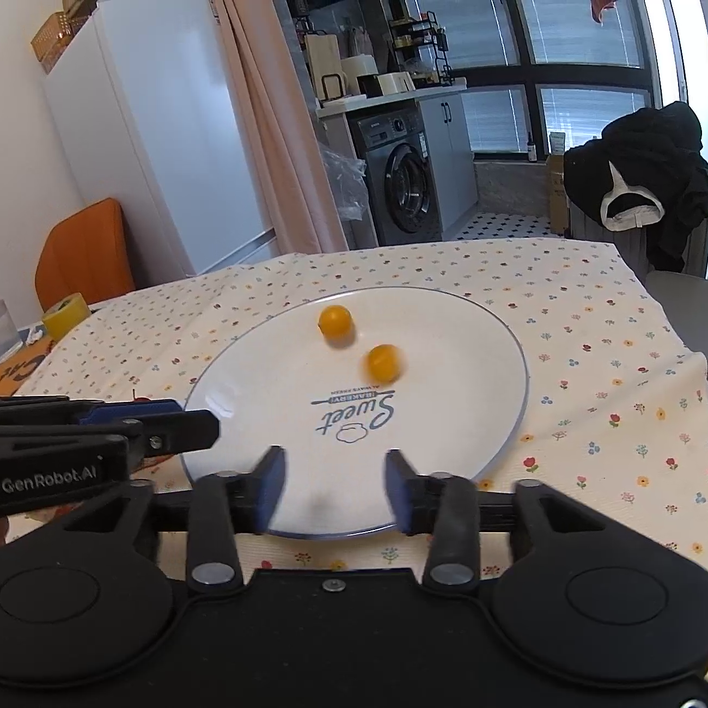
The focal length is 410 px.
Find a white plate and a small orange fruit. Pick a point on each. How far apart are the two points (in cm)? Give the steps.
White plate: at (281, 386), depth ~ 28.8 cm
Small orange fruit: at (335, 321), depth ~ 29.4 cm
Difference in the image plane ~ 6.1 cm
Depth difference = 29.4 - 28.8 = 0.6 cm
Distance = sqrt(difference in the image plane**2 + depth difference**2) = sqrt(6.1**2 + 0.6**2) = 6.1 cm
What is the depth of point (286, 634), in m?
0.045
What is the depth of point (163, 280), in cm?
112.6
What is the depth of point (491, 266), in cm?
38.0
